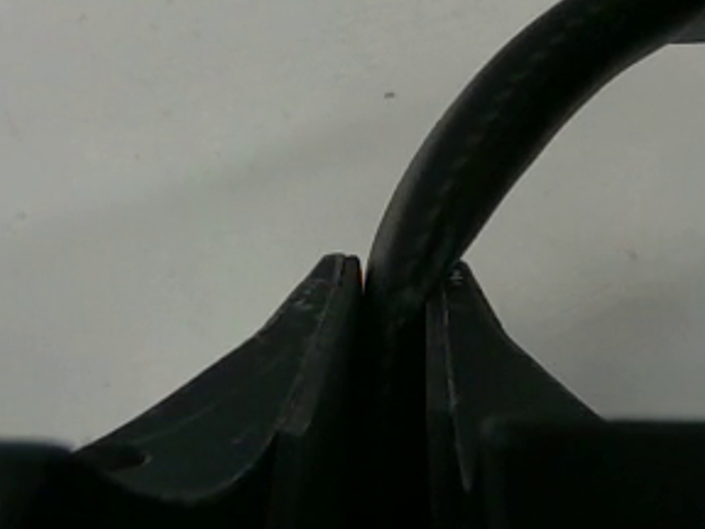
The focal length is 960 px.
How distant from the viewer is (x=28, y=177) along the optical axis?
0.35 meters

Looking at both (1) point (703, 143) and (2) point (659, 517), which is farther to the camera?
(1) point (703, 143)

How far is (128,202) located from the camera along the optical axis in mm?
355

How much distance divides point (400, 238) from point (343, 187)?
0.24m

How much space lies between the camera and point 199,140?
36.6cm

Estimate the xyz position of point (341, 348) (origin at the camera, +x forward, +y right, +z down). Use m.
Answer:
(0.115, -0.001, 0.010)

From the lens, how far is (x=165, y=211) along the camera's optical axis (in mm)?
355

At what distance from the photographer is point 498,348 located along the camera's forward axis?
0.343ft

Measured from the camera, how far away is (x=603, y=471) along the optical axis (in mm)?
34

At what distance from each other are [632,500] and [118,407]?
313mm

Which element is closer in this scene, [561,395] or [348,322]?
[561,395]

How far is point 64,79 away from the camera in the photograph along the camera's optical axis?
0.37m

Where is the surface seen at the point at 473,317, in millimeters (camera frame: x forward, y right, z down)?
(117, 15, 6)

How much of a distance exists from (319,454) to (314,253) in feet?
0.85

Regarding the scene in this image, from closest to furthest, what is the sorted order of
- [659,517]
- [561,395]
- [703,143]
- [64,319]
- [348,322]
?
[659,517]
[561,395]
[348,322]
[64,319]
[703,143]

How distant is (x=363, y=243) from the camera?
14.17 inches

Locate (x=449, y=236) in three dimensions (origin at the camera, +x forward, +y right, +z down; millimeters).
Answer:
(123, 12, -4)

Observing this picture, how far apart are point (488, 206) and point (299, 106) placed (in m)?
0.26

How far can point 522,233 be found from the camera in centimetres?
37.0

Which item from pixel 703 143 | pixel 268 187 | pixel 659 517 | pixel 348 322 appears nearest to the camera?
pixel 659 517

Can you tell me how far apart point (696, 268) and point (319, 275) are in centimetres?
27.5

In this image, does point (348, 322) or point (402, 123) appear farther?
point (402, 123)

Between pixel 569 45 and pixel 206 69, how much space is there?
0.27 metres
